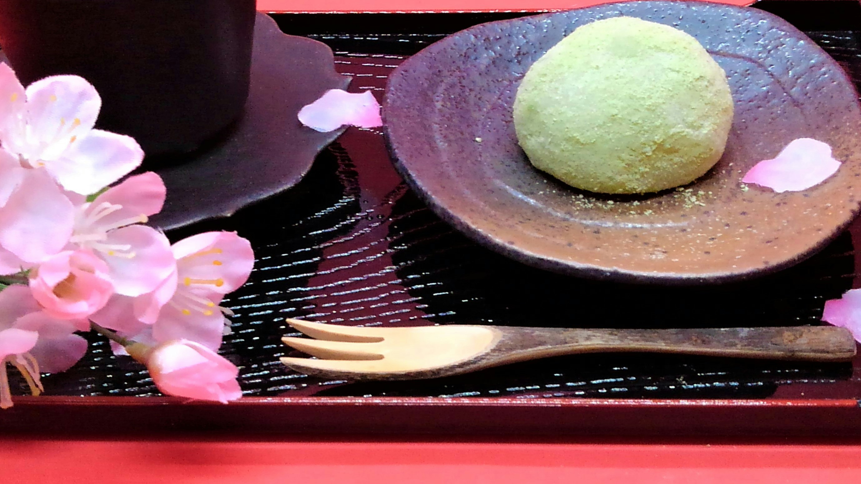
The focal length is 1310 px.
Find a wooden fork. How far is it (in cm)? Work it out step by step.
Position in the image: (534, 343)
Endpoints: (284, 358), (851, 338)
Apparent size = sqrt((851 - 284)^2 + (358 - 338)^2) = 567 px
Real size ≈ 13.1 cm
Distance = focal length * real size / apparent size = 1310 * 13.1 / 567 = 30.3 cm
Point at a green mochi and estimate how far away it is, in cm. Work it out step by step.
Position in the image: (625, 108)
Endpoints: (512, 113), (731, 106)
Apparent size = sqrt((731 - 512)^2 + (113 - 106)^2) = 219 px
Real size ≈ 5.8 cm
Distance = focal length * real size / apparent size = 1310 * 5.8 / 219 = 34.7 cm
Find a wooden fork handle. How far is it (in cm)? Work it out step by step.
Position in the image: (679, 341)
Endpoints: (495, 344), (855, 344)
Apparent size = 855 - 495 = 360 px
Real size ≈ 8.3 cm
Distance = focal length * real size / apparent size = 1310 * 8.3 / 360 = 30.2 cm
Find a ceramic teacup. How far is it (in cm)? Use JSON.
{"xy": [137, 24], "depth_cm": 31.0}
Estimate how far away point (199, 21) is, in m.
0.319
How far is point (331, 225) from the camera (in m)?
0.349
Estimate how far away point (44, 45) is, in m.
0.314
